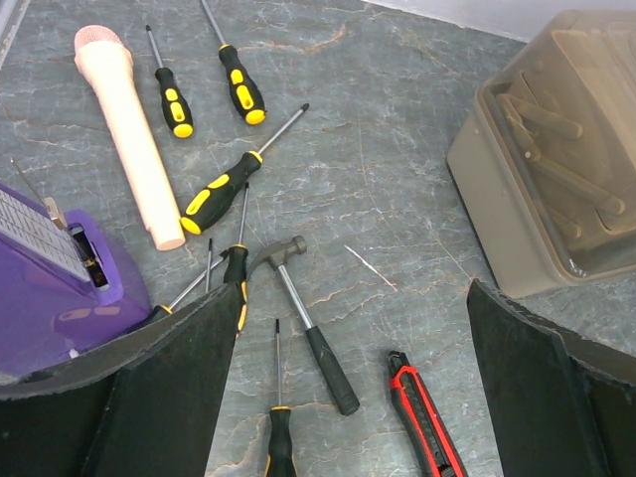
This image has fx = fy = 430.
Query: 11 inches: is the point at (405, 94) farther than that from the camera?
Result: Yes.
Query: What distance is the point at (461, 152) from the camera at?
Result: Maybe 0.457 meters.
